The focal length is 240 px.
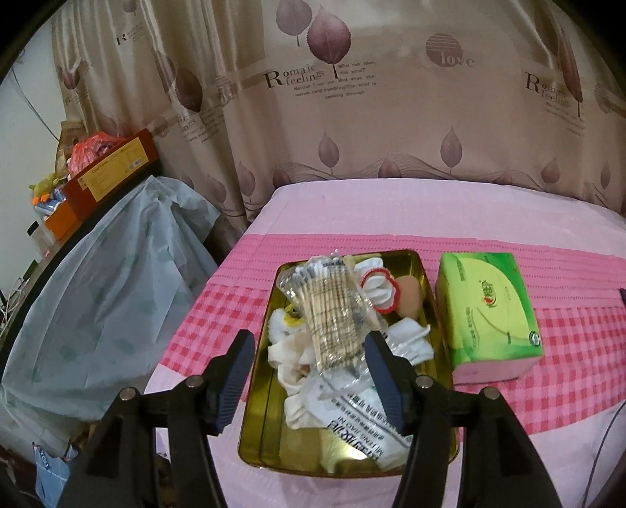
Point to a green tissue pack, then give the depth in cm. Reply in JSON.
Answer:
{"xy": [489, 317], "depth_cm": 16.4}

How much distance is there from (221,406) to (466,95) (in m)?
0.582

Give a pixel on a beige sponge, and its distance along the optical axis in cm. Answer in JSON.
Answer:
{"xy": [411, 299], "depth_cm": 24.1}

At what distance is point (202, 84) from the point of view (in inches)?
16.59

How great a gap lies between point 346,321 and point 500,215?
0.394 metres

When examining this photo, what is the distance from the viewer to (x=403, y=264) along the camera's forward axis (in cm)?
28.2

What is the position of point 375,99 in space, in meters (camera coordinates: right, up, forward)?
(0.140, 0.354, 0.394)

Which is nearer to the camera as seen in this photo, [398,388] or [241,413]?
[398,388]

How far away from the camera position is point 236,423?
214mm

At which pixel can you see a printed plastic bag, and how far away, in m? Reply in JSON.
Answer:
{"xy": [352, 426], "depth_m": 0.159}

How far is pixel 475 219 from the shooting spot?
1.145 feet

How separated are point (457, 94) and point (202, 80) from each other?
1.906 feet

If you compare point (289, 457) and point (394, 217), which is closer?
point (289, 457)

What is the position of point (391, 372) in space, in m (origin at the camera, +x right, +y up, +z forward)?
(0.032, -0.040, 0.082)

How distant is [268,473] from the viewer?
6.62 inches

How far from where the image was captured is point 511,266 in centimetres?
19.1

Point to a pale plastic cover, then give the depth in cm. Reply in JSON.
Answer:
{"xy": [106, 281], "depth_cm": 50.8}

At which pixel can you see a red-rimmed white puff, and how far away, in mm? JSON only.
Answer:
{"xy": [378, 289], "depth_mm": 235}

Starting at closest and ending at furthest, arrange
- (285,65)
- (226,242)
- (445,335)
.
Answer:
(445,335)
(285,65)
(226,242)

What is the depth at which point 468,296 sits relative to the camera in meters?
0.187

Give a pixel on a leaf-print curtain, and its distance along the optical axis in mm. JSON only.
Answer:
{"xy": [352, 98], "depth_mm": 408}

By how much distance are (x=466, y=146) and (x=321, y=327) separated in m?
0.503

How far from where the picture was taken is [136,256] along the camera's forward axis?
23.60 inches
